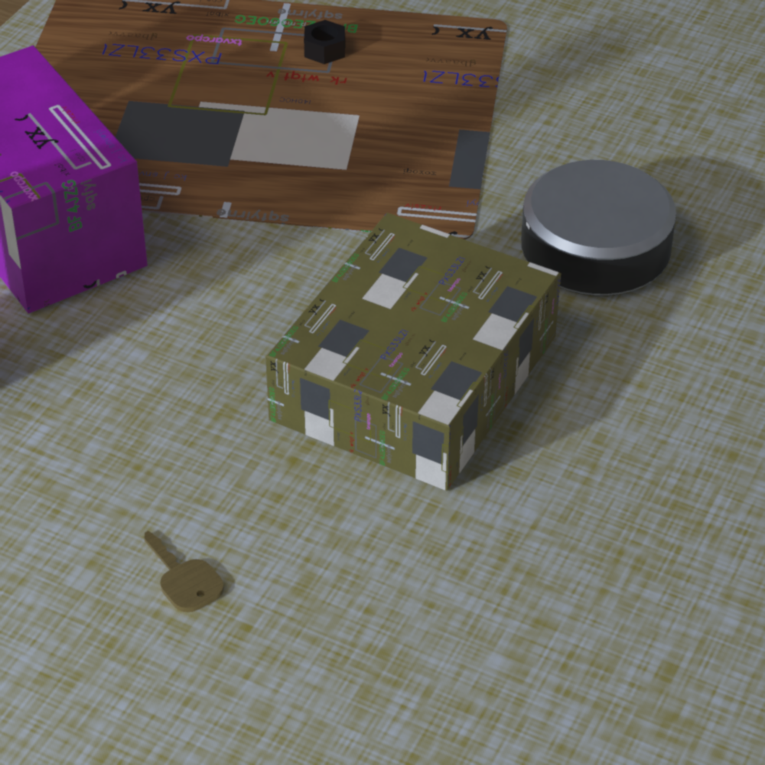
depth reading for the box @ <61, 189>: 1089 mm
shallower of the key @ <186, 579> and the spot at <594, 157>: The key @ <186, 579>
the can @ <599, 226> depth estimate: 1133 mm
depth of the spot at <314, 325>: 1058 mm
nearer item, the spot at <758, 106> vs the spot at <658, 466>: The spot at <658, 466>
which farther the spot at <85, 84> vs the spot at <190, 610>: The spot at <85, 84>
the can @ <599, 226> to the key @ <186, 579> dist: 312 mm
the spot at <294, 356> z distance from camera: 1042 mm
